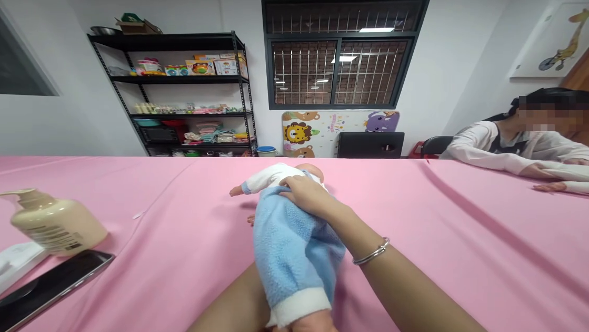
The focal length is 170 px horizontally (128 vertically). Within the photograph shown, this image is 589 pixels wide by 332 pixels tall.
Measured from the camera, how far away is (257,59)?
187.9 centimetres

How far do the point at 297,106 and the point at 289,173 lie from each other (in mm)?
2083

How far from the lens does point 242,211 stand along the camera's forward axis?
0.446 meters

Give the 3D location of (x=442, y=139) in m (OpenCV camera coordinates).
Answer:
(1.200, -0.282, 1.388)

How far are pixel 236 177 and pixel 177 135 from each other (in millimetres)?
2211

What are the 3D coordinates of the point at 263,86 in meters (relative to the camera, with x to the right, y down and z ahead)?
(-0.377, -1.281, 2.000)

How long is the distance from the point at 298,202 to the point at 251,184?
171mm

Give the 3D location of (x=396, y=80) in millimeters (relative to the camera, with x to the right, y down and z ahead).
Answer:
(1315, -1461, 2177)

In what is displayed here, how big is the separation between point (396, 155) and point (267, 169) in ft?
9.047

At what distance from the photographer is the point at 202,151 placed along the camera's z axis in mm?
2412

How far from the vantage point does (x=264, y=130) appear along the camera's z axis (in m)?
2.317

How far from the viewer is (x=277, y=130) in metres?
2.247

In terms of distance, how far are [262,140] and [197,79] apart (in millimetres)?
1154

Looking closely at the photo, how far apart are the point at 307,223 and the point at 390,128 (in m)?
2.772

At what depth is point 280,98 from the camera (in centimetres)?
297.6

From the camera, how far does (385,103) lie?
7.875 ft

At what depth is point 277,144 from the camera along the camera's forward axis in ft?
7.725

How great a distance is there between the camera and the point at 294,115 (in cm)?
212.7
